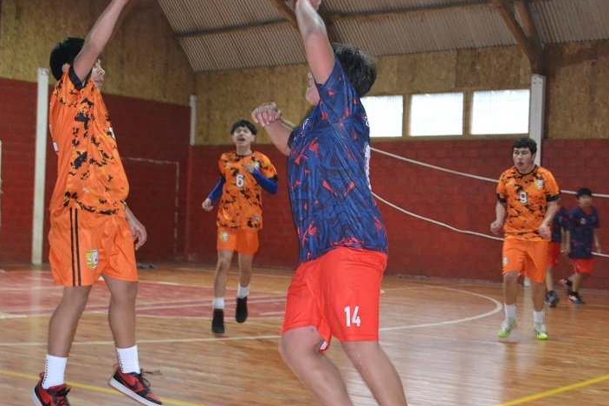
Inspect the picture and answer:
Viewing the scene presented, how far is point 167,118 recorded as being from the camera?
2261cm

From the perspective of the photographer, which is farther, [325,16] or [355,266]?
[325,16]

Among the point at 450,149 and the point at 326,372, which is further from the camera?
the point at 450,149

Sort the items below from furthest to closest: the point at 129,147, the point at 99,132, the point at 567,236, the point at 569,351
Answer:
the point at 129,147 → the point at 567,236 → the point at 569,351 → the point at 99,132

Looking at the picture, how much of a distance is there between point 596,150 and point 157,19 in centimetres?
1132

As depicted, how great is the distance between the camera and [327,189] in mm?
3611

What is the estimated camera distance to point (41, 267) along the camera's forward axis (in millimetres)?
19114

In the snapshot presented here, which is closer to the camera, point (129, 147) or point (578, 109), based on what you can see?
point (578, 109)

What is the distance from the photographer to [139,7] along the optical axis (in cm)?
2158

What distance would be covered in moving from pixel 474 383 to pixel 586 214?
29.7ft

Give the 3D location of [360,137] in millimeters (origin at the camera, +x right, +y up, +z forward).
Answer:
(237, 275, 3671)

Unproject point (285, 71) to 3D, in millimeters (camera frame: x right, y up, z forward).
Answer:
(-464, 3215, 21462)

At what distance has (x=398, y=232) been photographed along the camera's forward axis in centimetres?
1966

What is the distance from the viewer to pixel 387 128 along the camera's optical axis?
19904mm

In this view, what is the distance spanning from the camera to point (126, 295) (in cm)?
502

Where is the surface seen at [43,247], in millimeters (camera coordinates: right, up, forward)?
(-5882, -1005, 20154)

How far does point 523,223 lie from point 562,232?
295 inches

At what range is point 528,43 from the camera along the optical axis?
1706 cm

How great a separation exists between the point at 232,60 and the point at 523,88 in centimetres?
784

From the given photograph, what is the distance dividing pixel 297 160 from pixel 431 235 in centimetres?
1575

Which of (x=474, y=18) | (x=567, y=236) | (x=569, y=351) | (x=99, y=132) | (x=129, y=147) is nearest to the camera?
(x=99, y=132)

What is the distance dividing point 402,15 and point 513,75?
9.05 feet

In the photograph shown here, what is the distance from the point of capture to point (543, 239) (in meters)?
9.01
